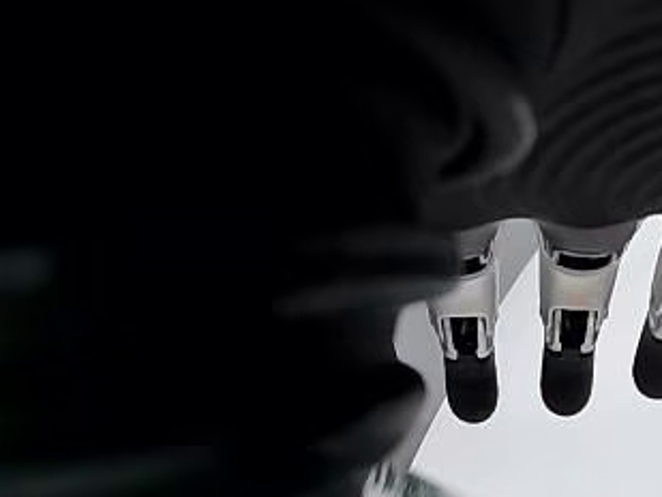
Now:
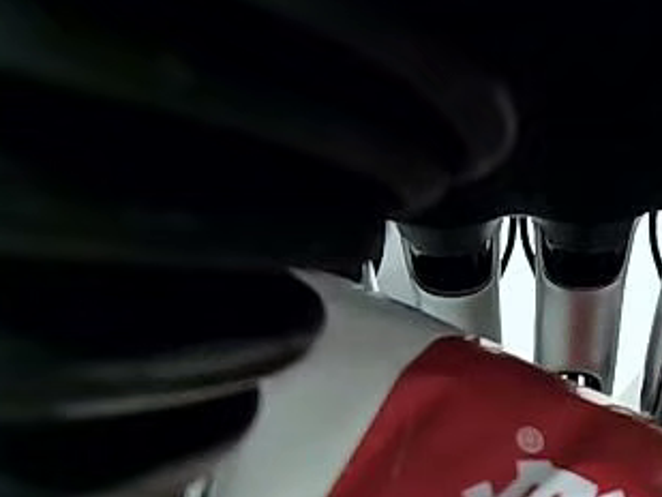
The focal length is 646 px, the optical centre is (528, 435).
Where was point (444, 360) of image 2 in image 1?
moved
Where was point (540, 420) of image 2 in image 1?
moved
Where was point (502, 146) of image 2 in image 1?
on the gripper
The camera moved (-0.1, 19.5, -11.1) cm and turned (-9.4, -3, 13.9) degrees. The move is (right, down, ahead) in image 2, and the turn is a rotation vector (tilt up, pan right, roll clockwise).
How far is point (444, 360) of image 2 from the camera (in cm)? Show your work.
Same point in image 1: it moved, so can't triangulate
Depth by eye ≈ 8.0 cm
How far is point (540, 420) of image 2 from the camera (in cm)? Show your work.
Same point in image 1: it moved, so can't triangulate
Depth by eye ≈ 7.7 cm
